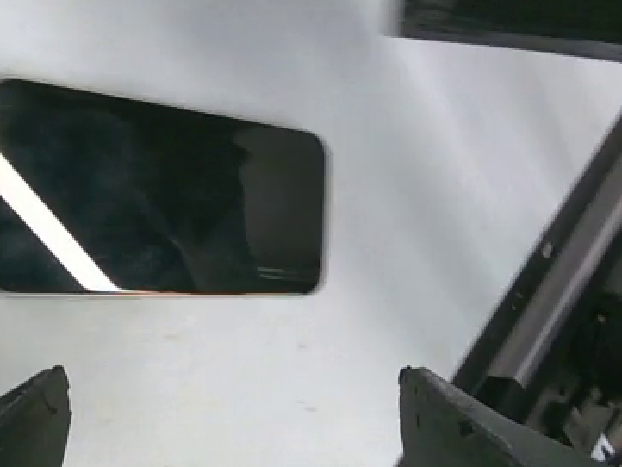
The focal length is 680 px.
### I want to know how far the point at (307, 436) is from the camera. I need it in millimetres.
295

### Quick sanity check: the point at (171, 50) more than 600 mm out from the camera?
no

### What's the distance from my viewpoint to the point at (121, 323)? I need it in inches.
9.5

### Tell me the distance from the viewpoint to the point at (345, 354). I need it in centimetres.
31.0

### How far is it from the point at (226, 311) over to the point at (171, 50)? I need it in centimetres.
10.3

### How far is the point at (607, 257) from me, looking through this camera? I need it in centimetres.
44.2

